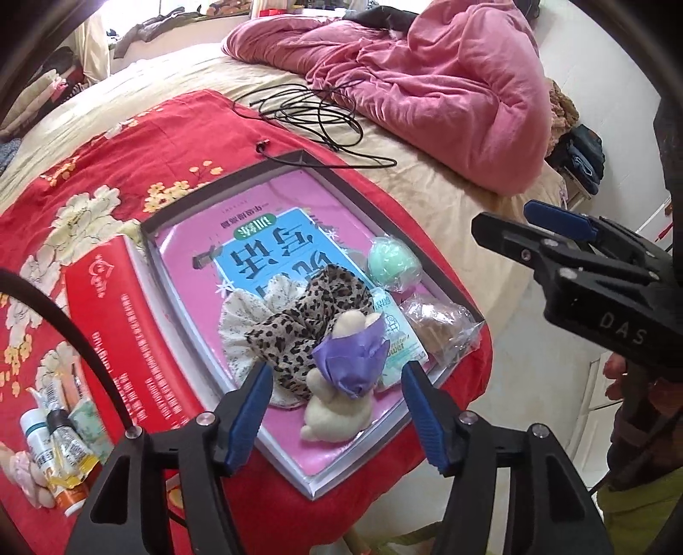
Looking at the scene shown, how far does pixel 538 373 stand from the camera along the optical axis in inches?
32.73

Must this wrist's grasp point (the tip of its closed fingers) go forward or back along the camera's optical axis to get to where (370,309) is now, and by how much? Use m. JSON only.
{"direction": "forward", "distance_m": 0.070}

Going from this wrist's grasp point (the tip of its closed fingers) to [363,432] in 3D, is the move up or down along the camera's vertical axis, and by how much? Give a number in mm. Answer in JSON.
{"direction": "down", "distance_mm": 75}

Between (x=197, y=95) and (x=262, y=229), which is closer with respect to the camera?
(x=262, y=229)

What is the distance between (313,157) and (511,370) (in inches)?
37.98

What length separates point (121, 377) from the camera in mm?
109

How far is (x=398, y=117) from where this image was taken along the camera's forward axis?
379mm

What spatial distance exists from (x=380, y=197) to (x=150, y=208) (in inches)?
11.74

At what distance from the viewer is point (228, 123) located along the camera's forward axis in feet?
1.209

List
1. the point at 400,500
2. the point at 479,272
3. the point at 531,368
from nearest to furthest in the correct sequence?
the point at 479,272, the point at 400,500, the point at 531,368

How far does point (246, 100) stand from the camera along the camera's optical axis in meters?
0.438

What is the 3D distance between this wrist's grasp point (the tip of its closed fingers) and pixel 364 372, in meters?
0.023

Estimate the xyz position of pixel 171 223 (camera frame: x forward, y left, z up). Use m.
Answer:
(0.240, 0.186, 0.084)

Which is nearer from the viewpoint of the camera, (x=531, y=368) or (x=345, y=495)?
(x=345, y=495)

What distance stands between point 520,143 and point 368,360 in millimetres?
393

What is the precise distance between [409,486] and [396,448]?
0.585m

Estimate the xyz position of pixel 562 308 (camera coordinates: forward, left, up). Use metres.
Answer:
(0.066, -0.077, -0.003)

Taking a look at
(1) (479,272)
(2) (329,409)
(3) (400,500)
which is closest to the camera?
(2) (329,409)

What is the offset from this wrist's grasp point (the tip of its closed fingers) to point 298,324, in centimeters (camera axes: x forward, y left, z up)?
(6.0, 2.9, 1.6)

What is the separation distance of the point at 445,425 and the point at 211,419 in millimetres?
78

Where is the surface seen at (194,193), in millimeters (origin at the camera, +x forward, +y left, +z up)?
(244, 161, 118)

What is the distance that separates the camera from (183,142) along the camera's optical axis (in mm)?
327

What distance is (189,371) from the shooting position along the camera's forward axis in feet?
0.447

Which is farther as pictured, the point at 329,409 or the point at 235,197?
the point at 235,197

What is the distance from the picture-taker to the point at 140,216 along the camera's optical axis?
25.3cm

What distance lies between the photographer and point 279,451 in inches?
6.84

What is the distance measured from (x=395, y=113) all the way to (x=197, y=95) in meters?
0.443
